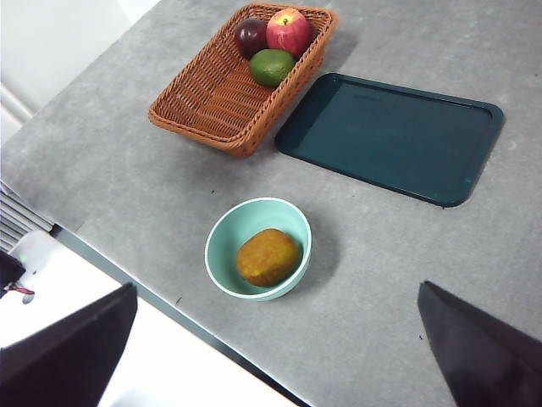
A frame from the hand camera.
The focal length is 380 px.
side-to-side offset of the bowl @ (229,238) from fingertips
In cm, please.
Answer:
Something like 5.7 cm to the left.
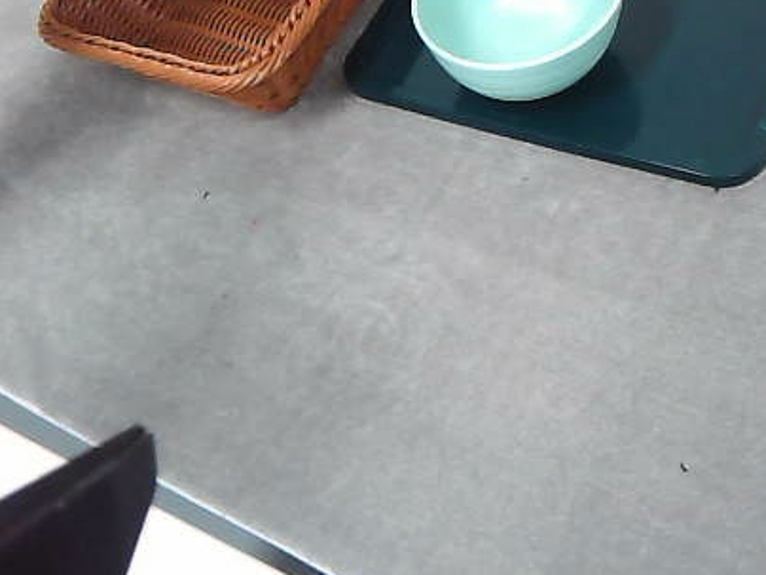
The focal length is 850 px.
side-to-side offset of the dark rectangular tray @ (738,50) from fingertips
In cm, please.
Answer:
Something like 15.4 cm to the right.
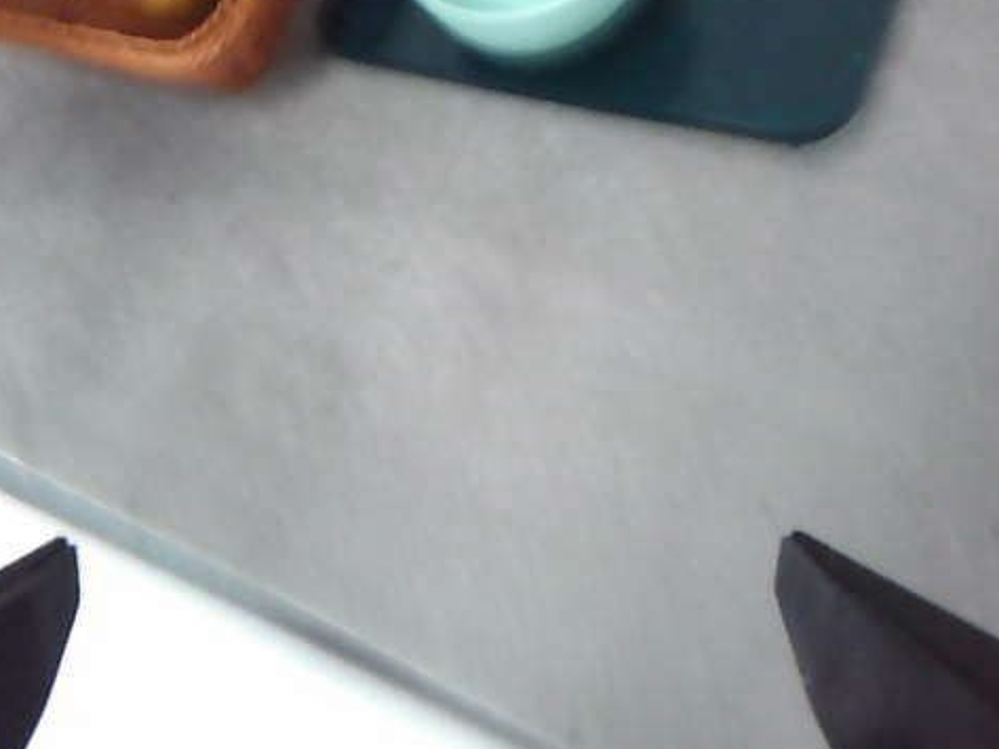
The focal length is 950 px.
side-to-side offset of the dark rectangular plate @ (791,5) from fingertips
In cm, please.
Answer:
Something like 15.7 cm to the right.
